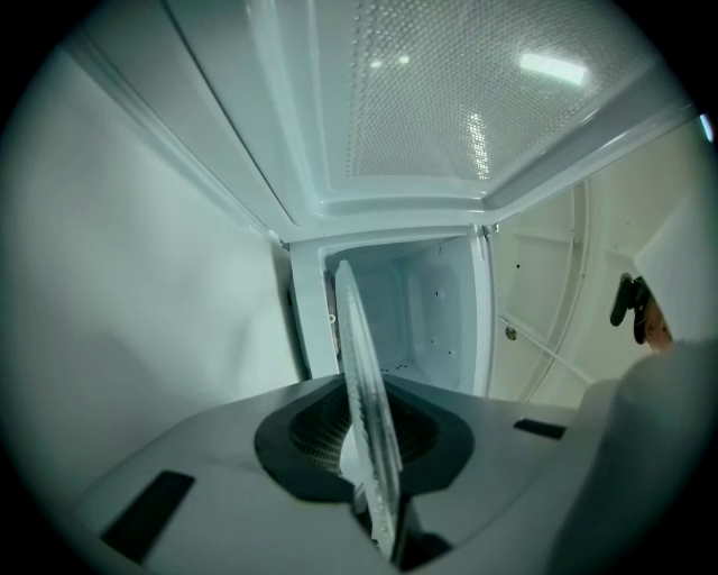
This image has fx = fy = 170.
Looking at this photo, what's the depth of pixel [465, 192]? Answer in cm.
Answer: about 11.3cm
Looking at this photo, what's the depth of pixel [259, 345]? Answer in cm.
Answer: about 12.1cm
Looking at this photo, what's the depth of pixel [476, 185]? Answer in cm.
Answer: about 10.4cm
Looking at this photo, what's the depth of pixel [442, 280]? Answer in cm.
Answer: about 26.8cm
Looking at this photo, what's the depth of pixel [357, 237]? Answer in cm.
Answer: about 16.3cm
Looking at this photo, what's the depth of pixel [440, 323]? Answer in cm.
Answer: about 31.0cm
